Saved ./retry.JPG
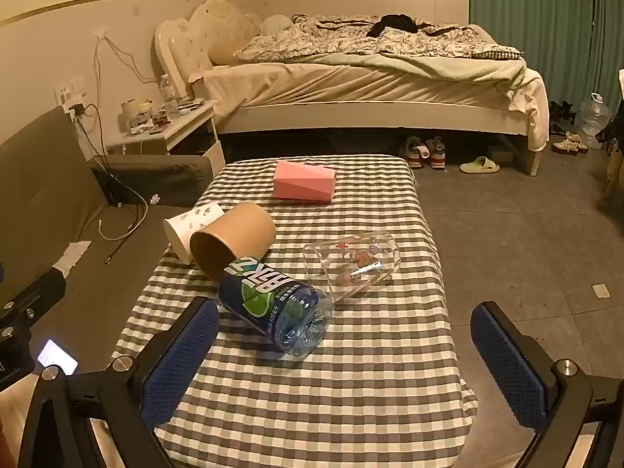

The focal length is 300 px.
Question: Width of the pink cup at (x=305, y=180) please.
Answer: 6.0 cm

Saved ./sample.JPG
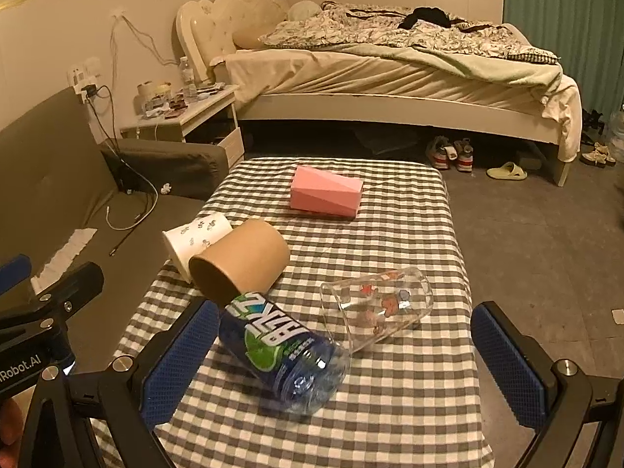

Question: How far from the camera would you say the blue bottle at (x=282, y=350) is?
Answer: 21.4 cm

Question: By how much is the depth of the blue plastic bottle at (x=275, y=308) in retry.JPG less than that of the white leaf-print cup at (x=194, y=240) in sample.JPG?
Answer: 6.5 cm

